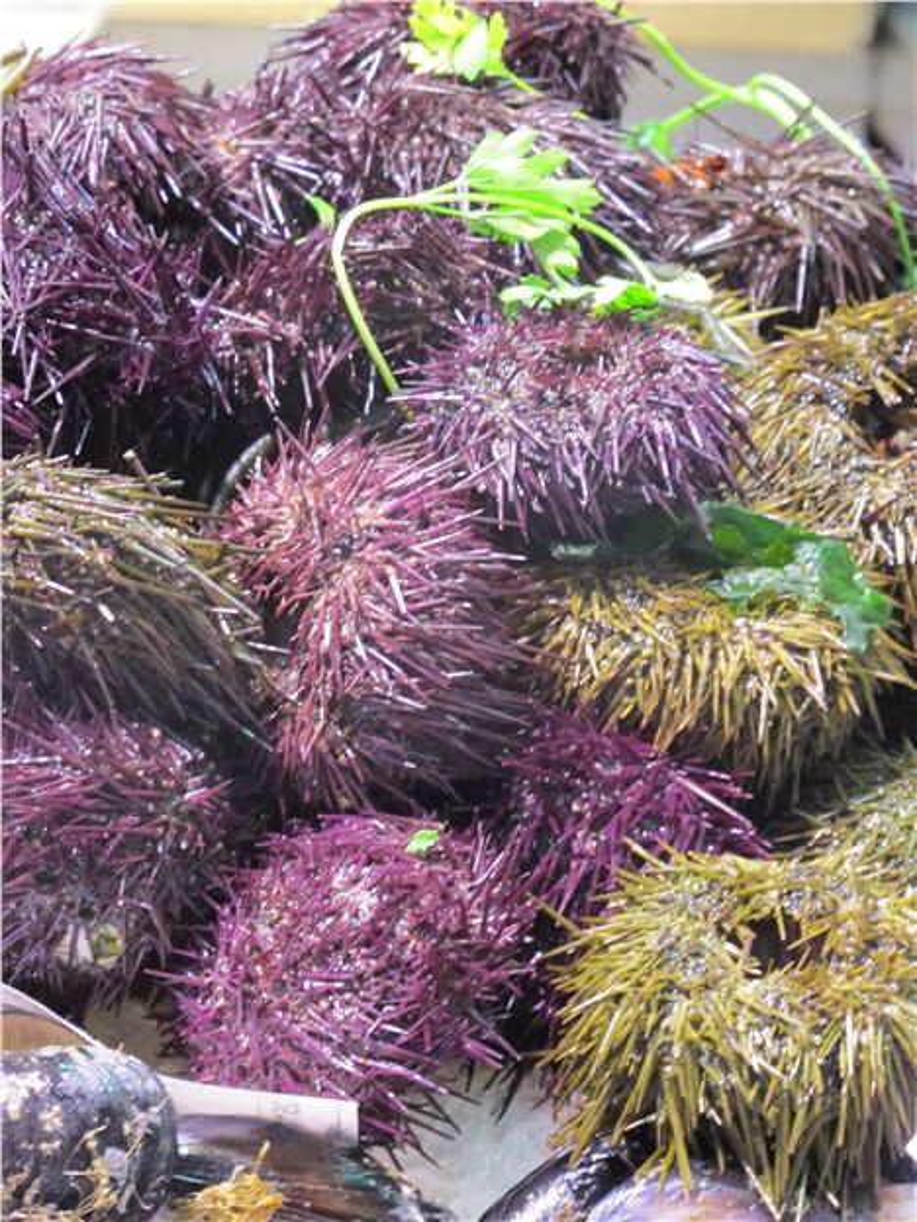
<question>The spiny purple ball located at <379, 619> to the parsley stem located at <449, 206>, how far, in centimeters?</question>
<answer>11.3 cm or so.</answer>
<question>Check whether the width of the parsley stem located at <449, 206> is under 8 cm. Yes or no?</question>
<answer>Yes</answer>
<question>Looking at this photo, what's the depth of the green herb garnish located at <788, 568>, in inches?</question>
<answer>Approximately 19.1 in.</answer>
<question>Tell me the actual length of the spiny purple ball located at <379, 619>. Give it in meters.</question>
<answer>Best guess, 0.069 m.</answer>
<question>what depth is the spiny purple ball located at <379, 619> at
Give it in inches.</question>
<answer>It's about 17.5 in away.</answer>
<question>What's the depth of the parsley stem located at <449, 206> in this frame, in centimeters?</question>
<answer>Looks like 50.8 cm.</answer>
